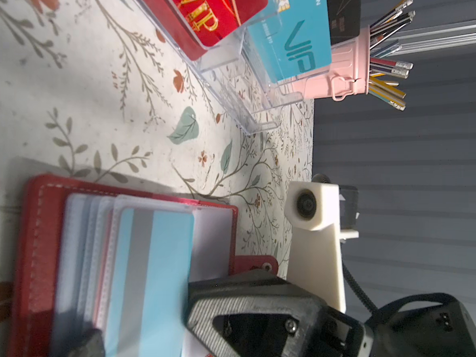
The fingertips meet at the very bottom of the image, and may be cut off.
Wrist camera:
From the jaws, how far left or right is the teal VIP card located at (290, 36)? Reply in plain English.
Roughly 4.4 cm right.
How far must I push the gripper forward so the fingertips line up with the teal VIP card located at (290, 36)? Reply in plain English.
About 16.7 cm, forward only.
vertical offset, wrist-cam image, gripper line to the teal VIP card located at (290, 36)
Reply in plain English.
Looks like 9.1 cm up.
